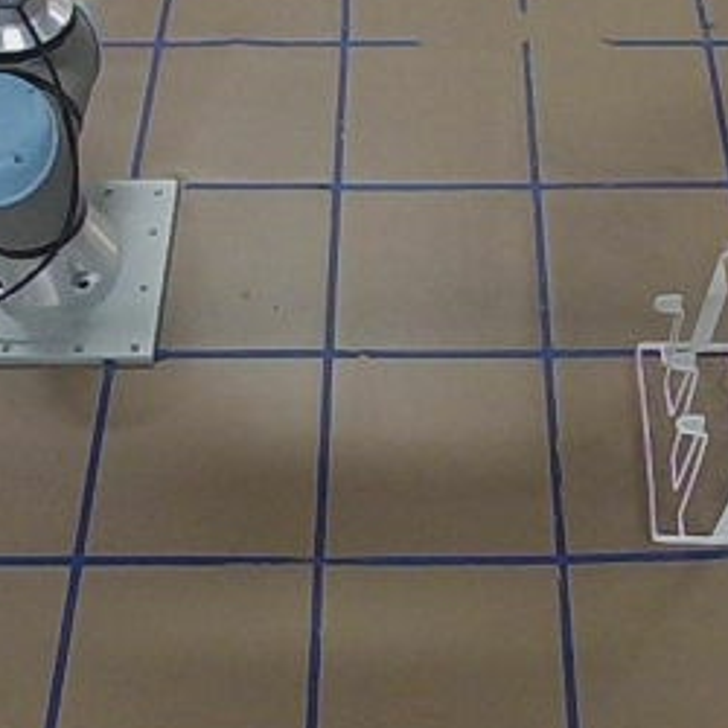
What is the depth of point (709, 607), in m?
1.03
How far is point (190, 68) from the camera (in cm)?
139.4
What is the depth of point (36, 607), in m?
1.04
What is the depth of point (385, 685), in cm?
100.3
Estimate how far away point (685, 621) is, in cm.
102.9
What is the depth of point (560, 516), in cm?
108.4
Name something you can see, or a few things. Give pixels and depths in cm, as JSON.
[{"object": "white wire cup rack", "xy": [717, 455], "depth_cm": 111.5}]
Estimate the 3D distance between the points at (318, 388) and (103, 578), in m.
0.29
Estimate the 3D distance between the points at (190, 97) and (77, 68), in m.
0.27
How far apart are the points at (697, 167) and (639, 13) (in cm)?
27.7
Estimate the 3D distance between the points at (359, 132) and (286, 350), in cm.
33.3
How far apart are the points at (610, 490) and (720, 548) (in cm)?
12.2
